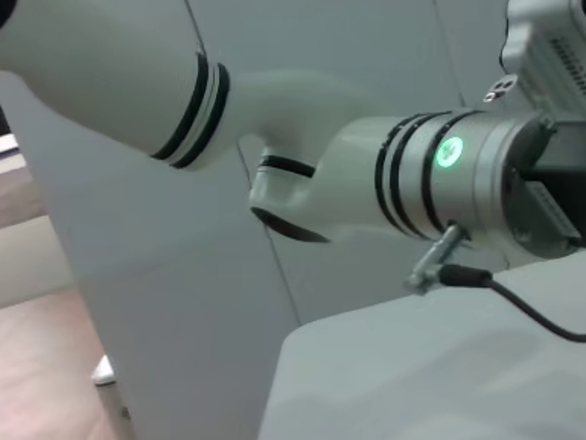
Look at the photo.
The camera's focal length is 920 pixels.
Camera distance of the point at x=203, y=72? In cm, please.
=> It's roughly 46.9 centimeters from the lens.
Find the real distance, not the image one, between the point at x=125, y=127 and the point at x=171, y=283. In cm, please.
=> 110.8 centimeters or so.
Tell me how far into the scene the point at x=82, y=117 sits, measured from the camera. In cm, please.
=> That's 45.0 centimeters.
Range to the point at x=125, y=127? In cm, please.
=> Somewhere near 45.6 centimeters.
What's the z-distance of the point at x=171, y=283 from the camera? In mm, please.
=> Maybe 1546 millimeters.
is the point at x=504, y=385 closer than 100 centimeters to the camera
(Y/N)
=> Y.
